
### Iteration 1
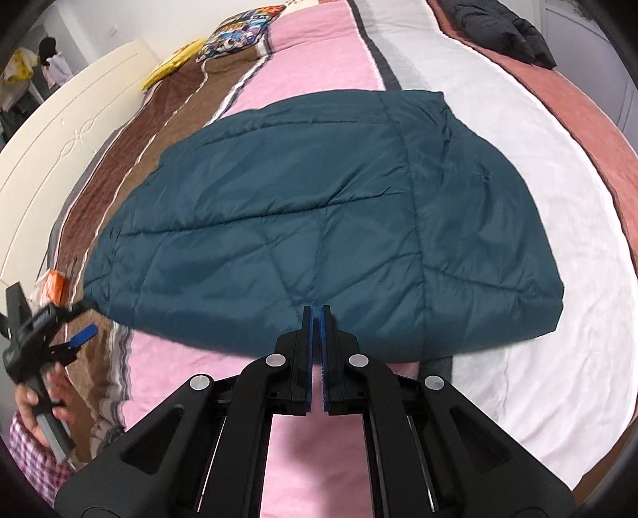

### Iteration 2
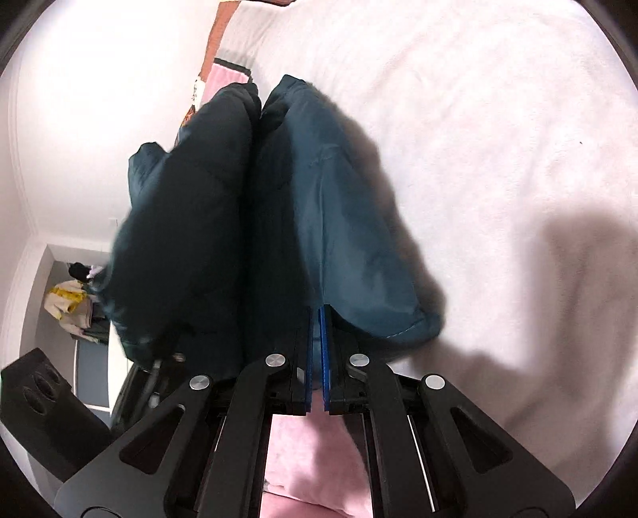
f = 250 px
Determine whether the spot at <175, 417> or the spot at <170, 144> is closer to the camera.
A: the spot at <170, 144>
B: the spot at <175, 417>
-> B
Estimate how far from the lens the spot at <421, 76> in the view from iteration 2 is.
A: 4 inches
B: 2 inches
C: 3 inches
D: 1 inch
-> A
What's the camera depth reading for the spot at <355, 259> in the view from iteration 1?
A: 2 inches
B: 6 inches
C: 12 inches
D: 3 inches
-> B
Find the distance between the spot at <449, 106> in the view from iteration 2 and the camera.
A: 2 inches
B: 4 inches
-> B
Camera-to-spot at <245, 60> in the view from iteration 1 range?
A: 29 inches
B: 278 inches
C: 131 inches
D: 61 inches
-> A
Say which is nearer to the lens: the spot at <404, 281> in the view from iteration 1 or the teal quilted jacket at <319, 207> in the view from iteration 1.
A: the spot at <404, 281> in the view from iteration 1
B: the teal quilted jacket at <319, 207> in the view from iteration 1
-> A
